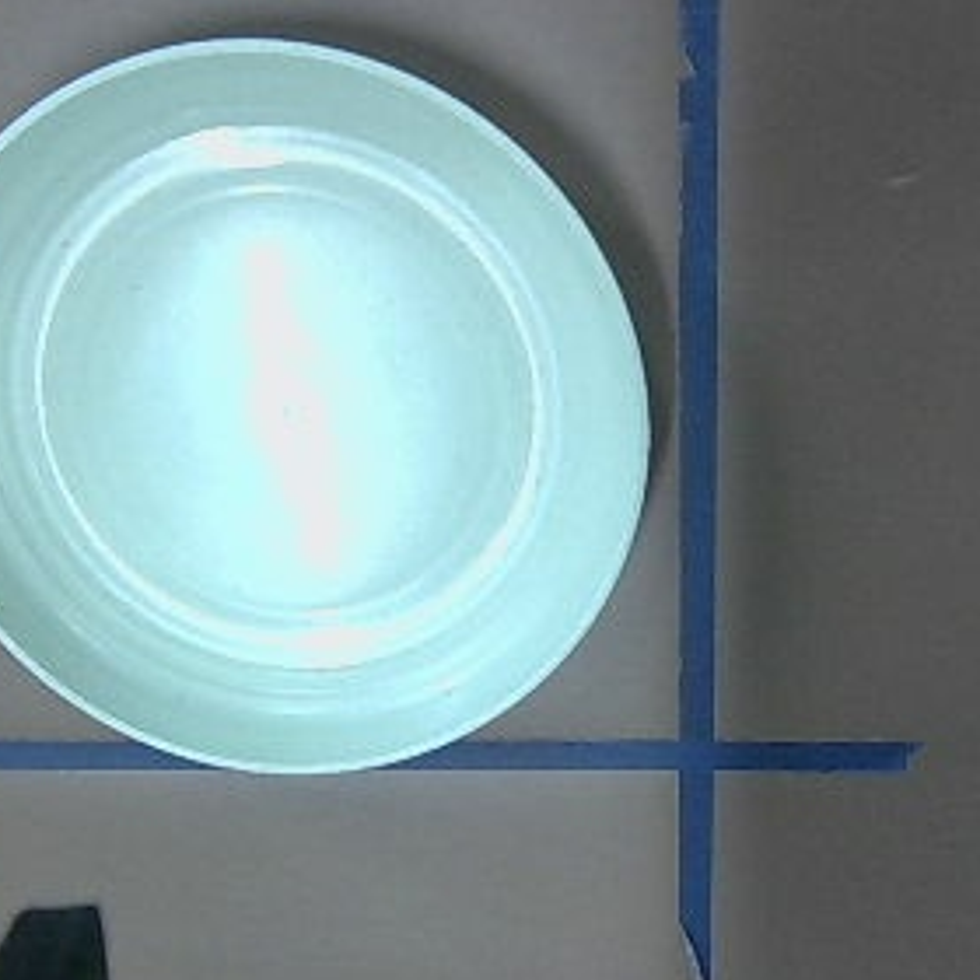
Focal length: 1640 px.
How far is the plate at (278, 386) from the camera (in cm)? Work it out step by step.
Real size: about 19.5 cm
Edges: (273, 43), (273, 768)
Apparent size = 768 - 43 = 725 px
Distance from the camera = focal length * real size / apparent size = 1640 * 19.5 / 725 = 44.1 cm
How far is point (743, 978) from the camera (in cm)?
50.1
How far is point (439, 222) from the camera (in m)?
0.413
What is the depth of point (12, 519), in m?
0.448
